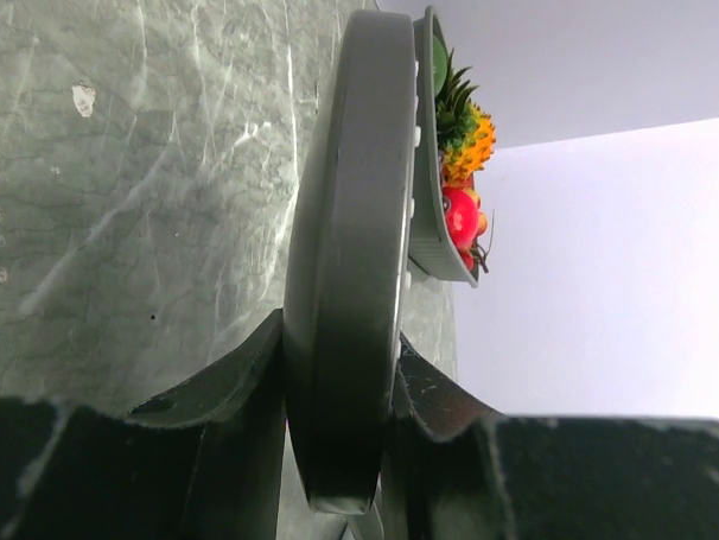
how far is pixel (271, 139) from pixel (650, 170) in real life
A) 66.4 in
B) 32.0 in
C) 137.8 in

B)

Say how much deeper pixel (650, 170) sits than pixel (271, 139).
A) 11.5 in
B) 22.4 in
C) 5.9 in
D) 43.9 in

B)

Guess how far pixel (227, 482) is from the lens.
A) 0.5 in
B) 1.5 in
C) 0.9 in
D) 2.6 in

D)

pixel (35, 302) further than 2.6 in from cam
A) No
B) Yes

B)

